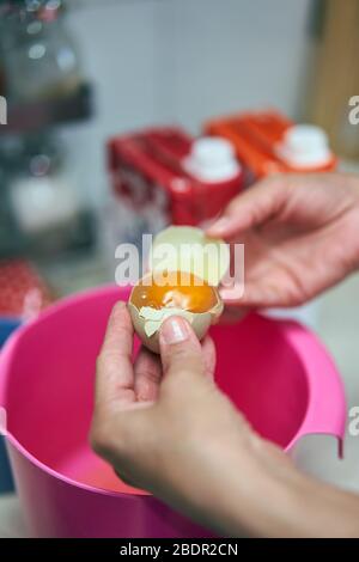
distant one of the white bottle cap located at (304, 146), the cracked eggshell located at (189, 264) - The white bottle cap
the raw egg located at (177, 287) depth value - 41.7 centimetres
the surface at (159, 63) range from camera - 65.3 centimetres
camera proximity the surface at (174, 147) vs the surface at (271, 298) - The surface at (271, 298)
